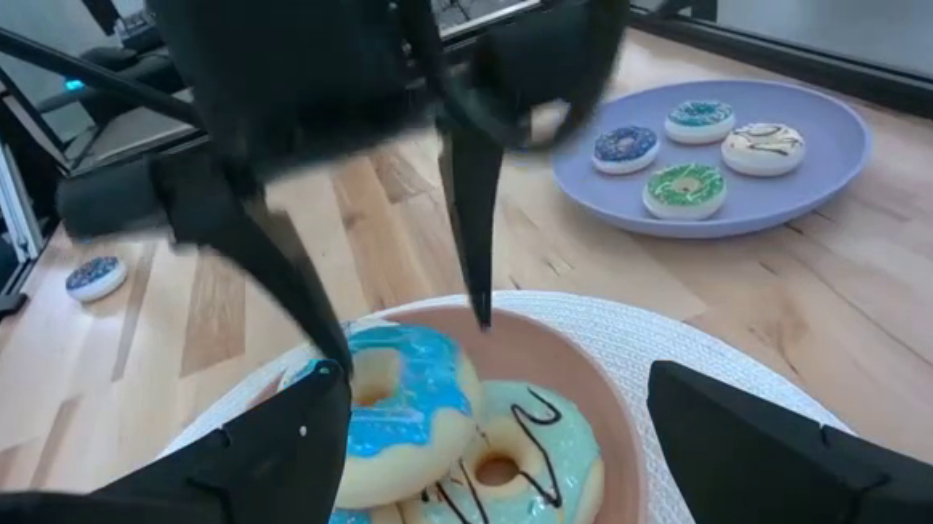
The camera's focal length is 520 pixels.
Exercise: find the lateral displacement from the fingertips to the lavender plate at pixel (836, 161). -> right: 0.238 m
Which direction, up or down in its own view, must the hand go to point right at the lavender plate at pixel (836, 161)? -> up
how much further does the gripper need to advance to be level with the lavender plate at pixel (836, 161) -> 0.245 m
